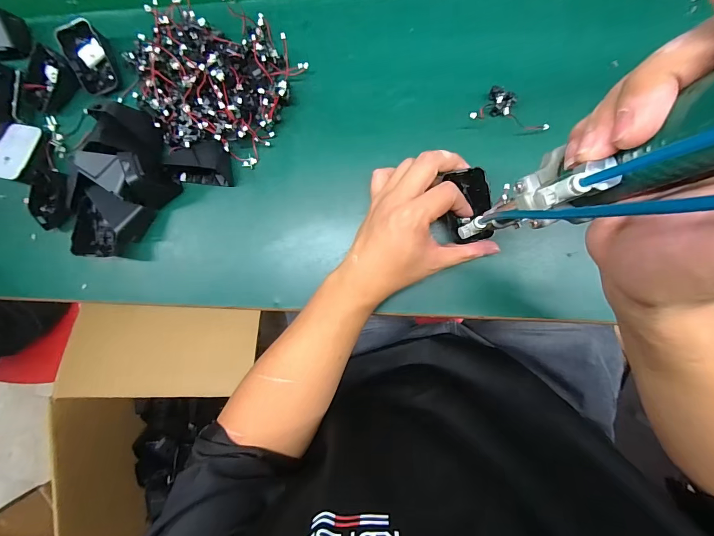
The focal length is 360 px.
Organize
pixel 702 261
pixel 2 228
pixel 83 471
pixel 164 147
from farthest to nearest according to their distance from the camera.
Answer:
pixel 83 471
pixel 2 228
pixel 164 147
pixel 702 261

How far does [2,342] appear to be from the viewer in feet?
2.001

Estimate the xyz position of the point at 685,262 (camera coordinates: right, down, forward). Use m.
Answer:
(0.125, -0.002, 0.142)

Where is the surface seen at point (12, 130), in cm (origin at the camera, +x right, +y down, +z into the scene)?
(-40.8, -16.2, 41.4)

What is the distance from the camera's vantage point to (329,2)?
390 millimetres

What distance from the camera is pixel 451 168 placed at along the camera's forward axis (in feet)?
1.120

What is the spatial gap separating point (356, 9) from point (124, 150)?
28.3 centimetres

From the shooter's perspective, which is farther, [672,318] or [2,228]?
[2,228]

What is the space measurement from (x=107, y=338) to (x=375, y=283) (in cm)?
53.5

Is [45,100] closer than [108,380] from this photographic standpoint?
Yes

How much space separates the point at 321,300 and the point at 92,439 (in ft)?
1.875

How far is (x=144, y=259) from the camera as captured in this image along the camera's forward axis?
1.410ft

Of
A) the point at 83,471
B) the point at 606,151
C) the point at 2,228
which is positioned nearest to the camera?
the point at 606,151

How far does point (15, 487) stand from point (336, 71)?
1734 millimetres

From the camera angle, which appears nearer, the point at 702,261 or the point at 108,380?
the point at 702,261

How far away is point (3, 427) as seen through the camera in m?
1.183

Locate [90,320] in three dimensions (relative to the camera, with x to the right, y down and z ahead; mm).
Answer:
(-448, 89, 593)

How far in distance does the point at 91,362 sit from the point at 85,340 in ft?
0.139

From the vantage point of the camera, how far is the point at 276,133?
1.317 ft

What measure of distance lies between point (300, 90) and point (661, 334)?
38.1 cm

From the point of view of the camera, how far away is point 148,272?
0.444 meters

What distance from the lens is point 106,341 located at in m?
0.615

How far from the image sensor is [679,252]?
143 mm
